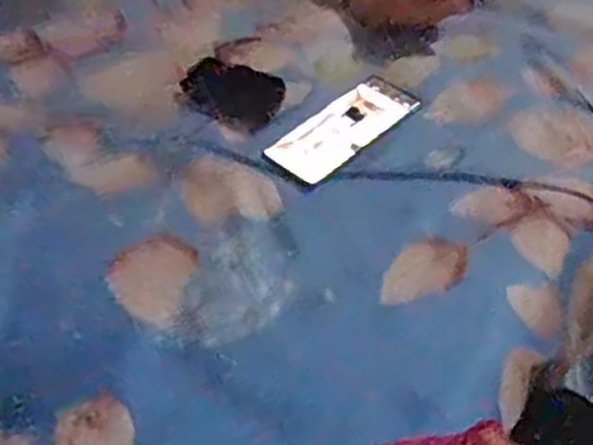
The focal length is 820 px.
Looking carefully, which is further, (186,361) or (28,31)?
(28,31)

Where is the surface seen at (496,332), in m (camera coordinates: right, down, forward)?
(0.171, 0.096, 0.689)

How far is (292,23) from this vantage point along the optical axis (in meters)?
0.993

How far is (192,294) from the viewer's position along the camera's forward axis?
2.449 feet

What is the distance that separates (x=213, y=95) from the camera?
91.0 centimetres

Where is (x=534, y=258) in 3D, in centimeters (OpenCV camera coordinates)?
(21.7, 3.3, 72.7)

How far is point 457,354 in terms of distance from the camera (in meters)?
0.686

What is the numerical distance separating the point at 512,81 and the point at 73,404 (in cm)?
53.1

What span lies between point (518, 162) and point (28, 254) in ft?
1.483

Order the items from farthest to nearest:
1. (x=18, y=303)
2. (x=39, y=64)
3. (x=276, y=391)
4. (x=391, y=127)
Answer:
(x=39, y=64)
(x=391, y=127)
(x=18, y=303)
(x=276, y=391)

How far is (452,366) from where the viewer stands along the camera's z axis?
2.239 ft

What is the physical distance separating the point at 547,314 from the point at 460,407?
11.9 cm

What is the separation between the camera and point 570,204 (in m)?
0.765

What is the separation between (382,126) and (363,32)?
166 millimetres

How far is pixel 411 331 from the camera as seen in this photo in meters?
0.697

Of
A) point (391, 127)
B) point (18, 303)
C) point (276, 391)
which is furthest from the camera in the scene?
point (391, 127)

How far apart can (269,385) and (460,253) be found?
201 millimetres

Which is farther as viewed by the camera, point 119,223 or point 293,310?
point 119,223

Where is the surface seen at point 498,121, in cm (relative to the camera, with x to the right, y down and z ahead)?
(21.1, -10.7, 84.0)

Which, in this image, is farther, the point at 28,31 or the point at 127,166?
the point at 28,31

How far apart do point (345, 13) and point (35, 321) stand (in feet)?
1.632

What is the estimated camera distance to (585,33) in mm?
956

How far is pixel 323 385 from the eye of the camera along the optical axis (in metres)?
0.679
